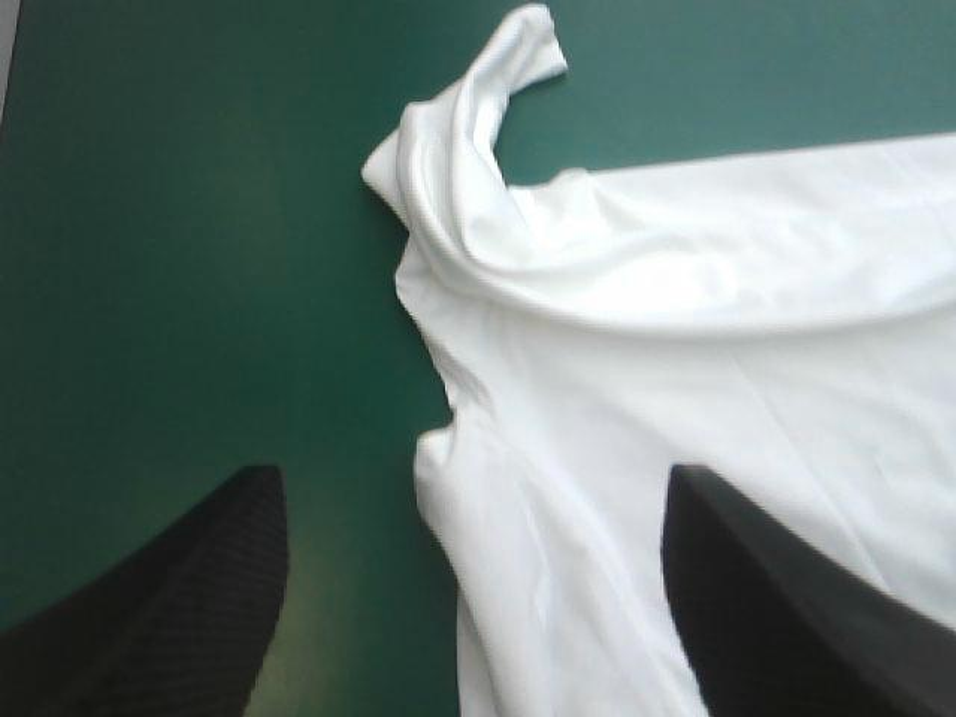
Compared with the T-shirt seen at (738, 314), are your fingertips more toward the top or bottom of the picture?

The fingertips are closer to the bottom edge than the T-shirt seen at (738, 314).

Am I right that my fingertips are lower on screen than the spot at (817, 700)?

No.

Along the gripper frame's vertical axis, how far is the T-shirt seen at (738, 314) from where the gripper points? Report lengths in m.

The up/down move of the end effector in its own frame that lines it up with the T-shirt seen at (738, 314) is 0.062 metres down.

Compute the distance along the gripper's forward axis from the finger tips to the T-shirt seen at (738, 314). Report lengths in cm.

Roughly 26.2 centimetres.

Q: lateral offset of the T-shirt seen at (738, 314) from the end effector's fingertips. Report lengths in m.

For the T-shirt seen at (738, 314): 0.140 metres to the right.

